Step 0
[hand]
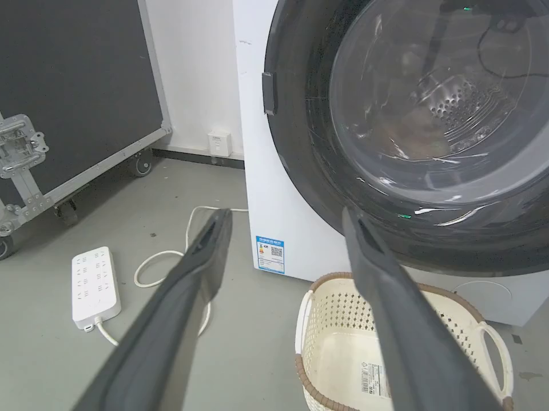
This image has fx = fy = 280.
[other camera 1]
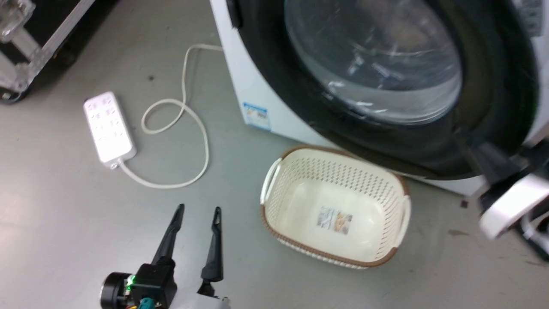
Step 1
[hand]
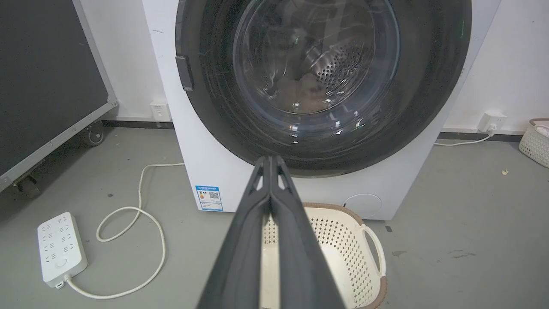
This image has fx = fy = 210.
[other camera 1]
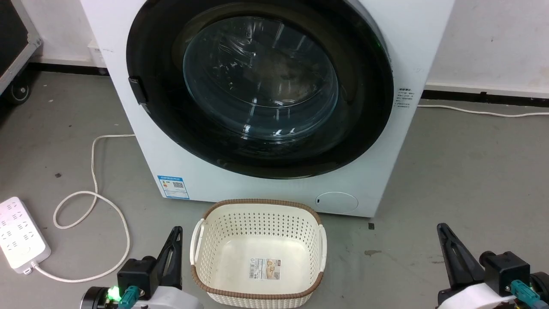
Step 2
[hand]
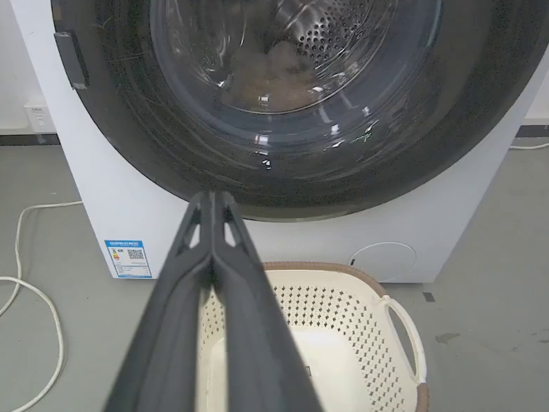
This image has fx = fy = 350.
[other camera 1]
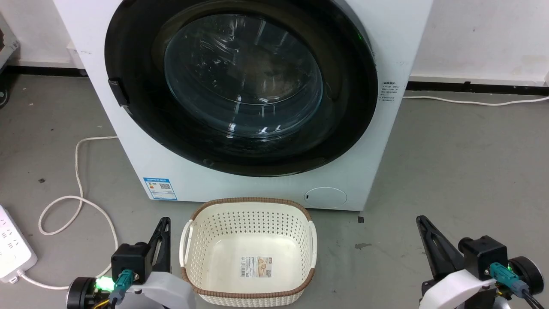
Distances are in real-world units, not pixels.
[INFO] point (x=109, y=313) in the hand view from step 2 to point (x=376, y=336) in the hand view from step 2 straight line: 18.3 inches.
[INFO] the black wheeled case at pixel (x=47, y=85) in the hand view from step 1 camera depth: 28.6 inches.
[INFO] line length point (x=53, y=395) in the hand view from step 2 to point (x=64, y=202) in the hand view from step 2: 19.4 inches.
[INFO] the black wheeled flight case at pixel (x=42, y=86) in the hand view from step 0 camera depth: 28.6 inches.
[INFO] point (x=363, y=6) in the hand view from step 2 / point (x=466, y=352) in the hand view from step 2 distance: 22.4 inches.
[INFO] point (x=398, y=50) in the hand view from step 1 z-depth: 14.0 inches.
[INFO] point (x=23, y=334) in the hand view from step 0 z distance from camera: 25.2 inches.
